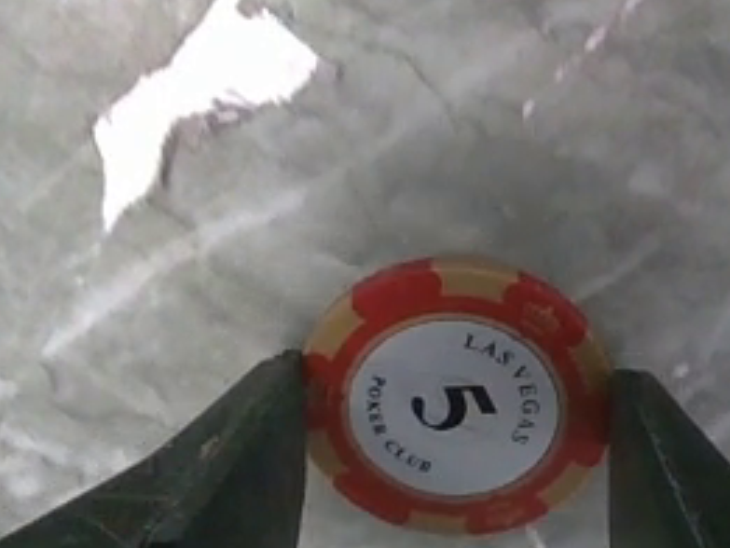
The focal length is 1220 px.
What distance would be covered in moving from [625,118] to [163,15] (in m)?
0.052

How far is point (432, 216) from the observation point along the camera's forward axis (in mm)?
143

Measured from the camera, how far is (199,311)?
15.2 centimetres

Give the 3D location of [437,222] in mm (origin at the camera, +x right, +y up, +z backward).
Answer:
(9, 6, -143)

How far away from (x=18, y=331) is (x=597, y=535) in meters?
0.080

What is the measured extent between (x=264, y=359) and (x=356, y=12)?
4.6cm

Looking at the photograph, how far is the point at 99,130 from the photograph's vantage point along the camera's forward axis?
142mm

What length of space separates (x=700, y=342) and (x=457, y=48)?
48 mm

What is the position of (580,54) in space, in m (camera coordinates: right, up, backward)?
(0.024, 0.024, -0.132)

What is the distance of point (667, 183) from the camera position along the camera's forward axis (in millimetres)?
138

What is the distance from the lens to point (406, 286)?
0.471 feet

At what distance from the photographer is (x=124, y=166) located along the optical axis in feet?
0.470

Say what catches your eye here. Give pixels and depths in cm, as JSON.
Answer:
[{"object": "red poker chip", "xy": [457, 404], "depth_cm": 15.0}]

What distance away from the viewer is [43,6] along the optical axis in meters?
0.135

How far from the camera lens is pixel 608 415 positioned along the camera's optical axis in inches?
5.38
